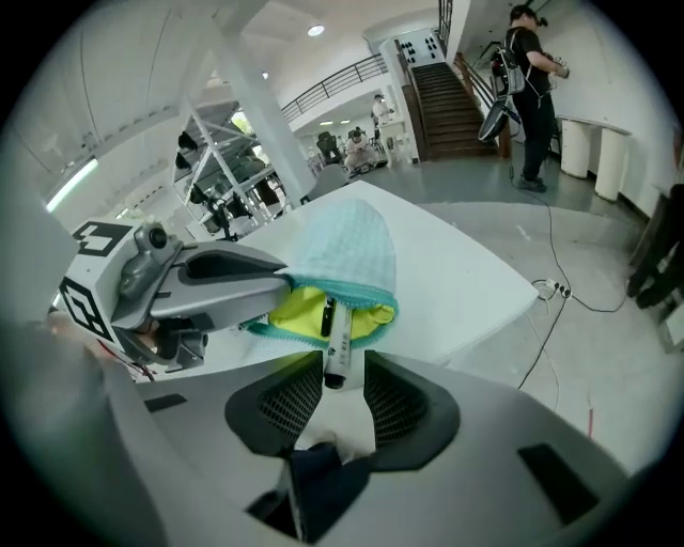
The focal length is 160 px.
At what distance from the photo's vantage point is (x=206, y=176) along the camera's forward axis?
1.461 metres

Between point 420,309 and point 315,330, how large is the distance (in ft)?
0.305

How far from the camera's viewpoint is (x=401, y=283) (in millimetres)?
159

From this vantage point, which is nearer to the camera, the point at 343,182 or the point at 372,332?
the point at 372,332

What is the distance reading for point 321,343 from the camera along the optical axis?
0.134 m

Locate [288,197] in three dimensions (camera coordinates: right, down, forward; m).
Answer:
(-0.574, -0.784, 1.534)

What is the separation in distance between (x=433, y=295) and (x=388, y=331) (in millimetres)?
53

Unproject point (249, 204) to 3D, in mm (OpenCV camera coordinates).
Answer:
(-833, -607, 1256)

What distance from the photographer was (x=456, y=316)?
0.113m

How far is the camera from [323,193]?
57.20 inches

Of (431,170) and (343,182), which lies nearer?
(343,182)

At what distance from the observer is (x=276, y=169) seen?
1.330 metres

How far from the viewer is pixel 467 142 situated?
74.05 inches

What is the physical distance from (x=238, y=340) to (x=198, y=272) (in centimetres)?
10.8

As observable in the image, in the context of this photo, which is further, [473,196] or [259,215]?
[259,215]

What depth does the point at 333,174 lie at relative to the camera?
135.2cm

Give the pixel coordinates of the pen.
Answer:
(336,347)

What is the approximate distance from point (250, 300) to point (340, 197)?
1.491 feet
